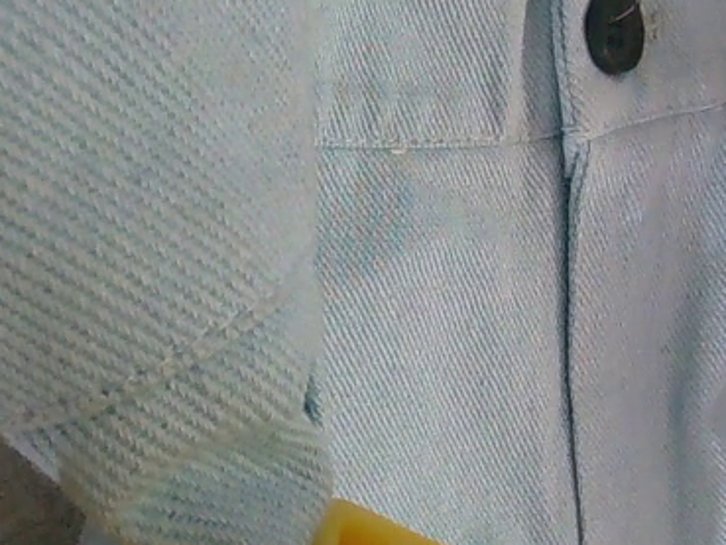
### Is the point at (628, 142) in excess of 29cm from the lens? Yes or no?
no

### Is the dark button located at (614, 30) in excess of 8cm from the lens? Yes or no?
yes

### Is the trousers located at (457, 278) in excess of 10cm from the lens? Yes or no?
yes

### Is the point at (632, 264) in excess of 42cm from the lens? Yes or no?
no

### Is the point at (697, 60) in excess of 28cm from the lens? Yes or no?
no

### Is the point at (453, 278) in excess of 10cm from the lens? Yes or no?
yes

